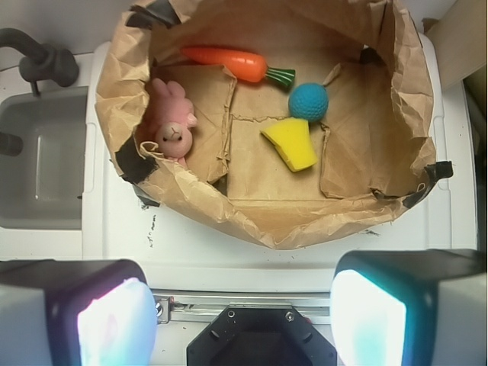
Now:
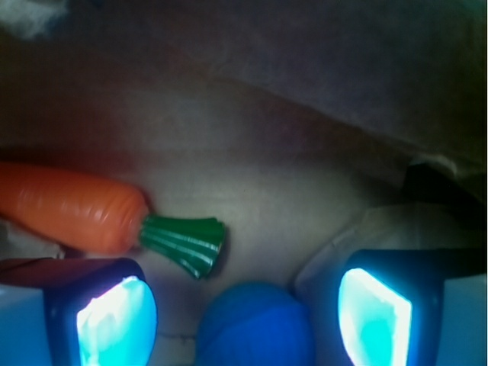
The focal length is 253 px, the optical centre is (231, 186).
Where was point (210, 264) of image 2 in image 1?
[291, 81]
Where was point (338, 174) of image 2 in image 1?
[335, 55]
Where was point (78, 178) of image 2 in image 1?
[243, 52]
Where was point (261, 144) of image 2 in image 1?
[307, 44]
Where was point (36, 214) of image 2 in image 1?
[229, 63]
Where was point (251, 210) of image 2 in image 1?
[302, 70]
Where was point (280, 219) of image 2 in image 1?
[314, 73]
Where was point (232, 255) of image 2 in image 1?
[295, 86]
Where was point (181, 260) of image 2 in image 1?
[280, 80]
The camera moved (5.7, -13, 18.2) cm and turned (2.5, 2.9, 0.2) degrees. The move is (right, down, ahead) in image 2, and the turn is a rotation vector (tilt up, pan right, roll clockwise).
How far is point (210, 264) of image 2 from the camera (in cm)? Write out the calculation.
In image 1: (291, 81)
Lens distortion: small
With the camera's turn undone = (291, 81) rotated by (-2.5, -2.9, -0.2) degrees = (276, 95)
Shift in y = 95 − 264 = -169 px
Pixels from centre = 95 − 186 = -91 px
Depth = (focal length × move down − pixels from centre × move ahead) / shift = (253 × (-13) − (-91) × 18.2) / (-169) = (-3289 − (-1656.2)) / (-169) = -1632.8 / (-169) = 9.7 cm
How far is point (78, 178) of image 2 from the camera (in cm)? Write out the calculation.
In image 1: (243, 52)
Lens distortion: small
With the camera's turn undone = (243, 52) rotated by (-2.5, -2.9, -0.2) degrees = (230, 66)
Shift in x = 230 − 78 = 152 px
Pixels from centre = 230 − 231 = -1 px
Depth = (focal length × move right − pixels from centre × move ahead) / shift = (253 × 5.7 − (-1) × 18.2) / 152 = (1442.1 − (-18.2)) / 152 = 1460.3 / 152 = 9.6 cm
